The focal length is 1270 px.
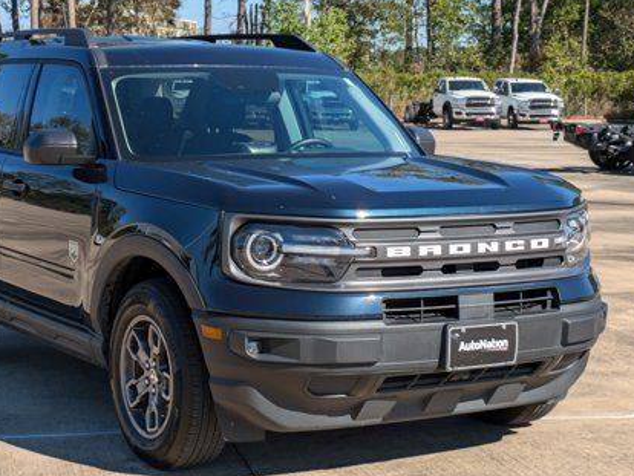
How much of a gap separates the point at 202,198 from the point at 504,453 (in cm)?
176

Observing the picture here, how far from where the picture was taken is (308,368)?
15.0ft

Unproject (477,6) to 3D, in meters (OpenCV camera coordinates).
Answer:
(9.17, -13.28, 73.63)

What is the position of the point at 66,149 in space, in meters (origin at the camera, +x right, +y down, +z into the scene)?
(-1.12, -0.40, 5.66)

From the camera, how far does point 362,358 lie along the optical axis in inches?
180

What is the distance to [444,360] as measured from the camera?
4.65 meters

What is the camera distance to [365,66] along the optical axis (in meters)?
65.2

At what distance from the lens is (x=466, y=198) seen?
4.88 meters

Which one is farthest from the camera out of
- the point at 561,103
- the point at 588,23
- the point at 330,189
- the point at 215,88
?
the point at 588,23

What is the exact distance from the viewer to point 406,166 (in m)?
5.63

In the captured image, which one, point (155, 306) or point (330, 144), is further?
point (330, 144)

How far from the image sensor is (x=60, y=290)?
5992 mm

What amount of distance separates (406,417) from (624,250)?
8.31 m

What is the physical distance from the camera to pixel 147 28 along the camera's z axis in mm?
79090

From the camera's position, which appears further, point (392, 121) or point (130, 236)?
point (392, 121)

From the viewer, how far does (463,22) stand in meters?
69.9

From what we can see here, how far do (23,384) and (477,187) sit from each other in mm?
3016

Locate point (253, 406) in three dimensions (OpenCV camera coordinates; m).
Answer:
(-0.23, 0.62, 4.68)

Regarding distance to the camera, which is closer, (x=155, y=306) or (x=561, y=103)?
(x=155, y=306)

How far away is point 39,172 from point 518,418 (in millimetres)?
2590

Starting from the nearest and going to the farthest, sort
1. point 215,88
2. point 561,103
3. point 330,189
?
point 330,189, point 215,88, point 561,103

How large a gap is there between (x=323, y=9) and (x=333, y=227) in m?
62.1

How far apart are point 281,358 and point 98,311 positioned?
1.31m
